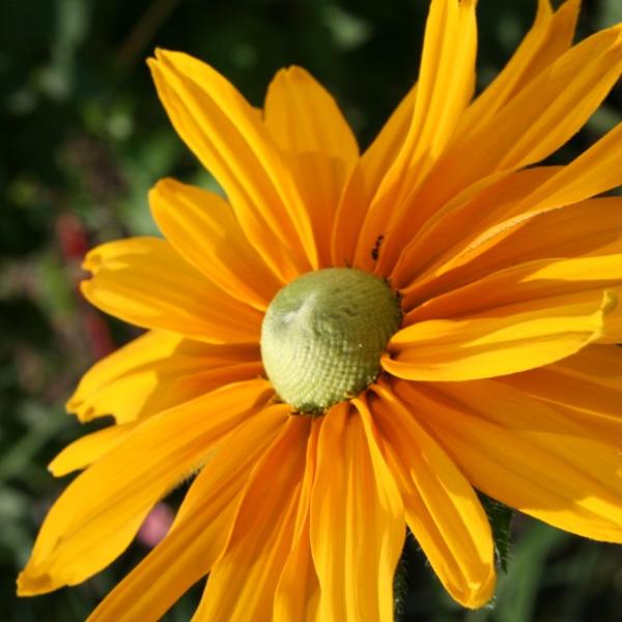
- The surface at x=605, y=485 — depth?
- 19.9 centimetres
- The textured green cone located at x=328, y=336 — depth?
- 22.3 centimetres
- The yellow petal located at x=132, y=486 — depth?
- 22.8 centimetres
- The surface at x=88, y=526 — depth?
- 22.8 centimetres
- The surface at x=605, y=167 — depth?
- 20.8 centimetres
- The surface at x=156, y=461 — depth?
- 22.8 centimetres
